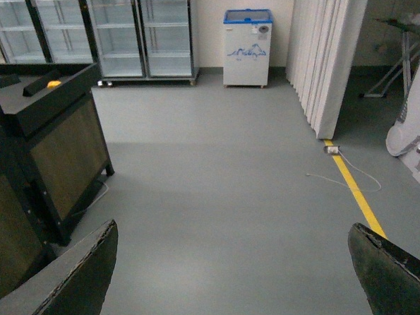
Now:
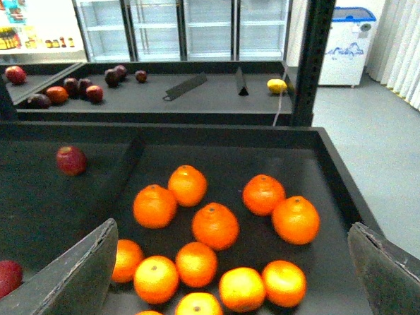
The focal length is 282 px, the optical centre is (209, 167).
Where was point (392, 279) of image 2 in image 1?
on the gripper
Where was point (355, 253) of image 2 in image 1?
on the gripper
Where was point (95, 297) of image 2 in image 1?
on the gripper
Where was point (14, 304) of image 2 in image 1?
on the gripper
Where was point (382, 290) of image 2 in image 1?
on the gripper
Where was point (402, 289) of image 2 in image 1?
on the gripper
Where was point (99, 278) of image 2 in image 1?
on the gripper
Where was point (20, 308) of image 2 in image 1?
on the gripper
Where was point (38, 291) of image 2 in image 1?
on the gripper
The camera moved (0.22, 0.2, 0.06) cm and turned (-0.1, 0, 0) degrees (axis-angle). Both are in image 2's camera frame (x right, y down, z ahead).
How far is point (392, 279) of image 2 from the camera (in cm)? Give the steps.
Match in image 1: it moves with the camera, so can't triangulate
Estimated depth ≈ 7.8 cm
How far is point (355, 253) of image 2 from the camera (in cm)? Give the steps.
Match in image 1: it moves with the camera, so can't triangulate
Estimated depth ≈ 9.5 cm
